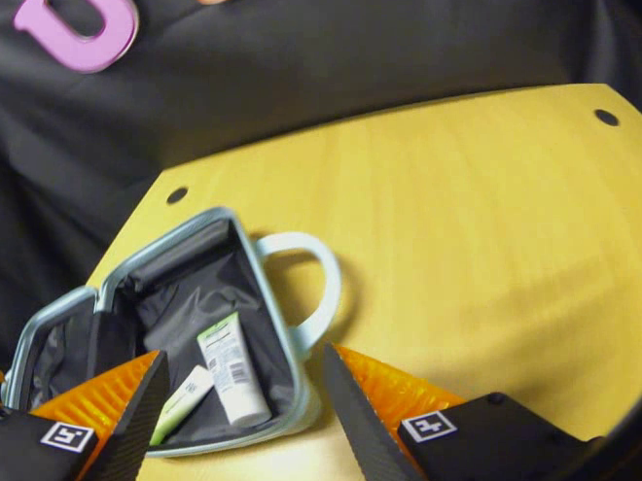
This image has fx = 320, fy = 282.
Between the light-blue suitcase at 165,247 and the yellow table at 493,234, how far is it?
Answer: Around 41.0 centimetres
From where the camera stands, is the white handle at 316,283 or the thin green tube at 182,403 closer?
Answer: The thin green tube
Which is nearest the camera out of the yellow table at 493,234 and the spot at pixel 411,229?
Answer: The yellow table at 493,234
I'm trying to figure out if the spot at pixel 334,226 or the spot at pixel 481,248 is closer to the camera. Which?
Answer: The spot at pixel 481,248
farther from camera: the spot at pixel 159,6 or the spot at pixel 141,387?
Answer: The spot at pixel 159,6
